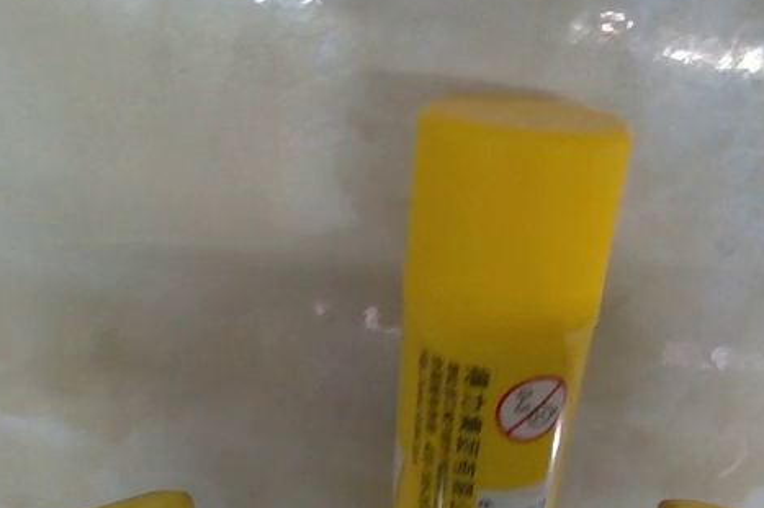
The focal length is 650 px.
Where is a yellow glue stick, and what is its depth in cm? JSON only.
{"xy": [519, 175], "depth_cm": 6.9}
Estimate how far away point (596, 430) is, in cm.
11.1
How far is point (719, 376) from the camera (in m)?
0.106
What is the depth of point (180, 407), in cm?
11.0
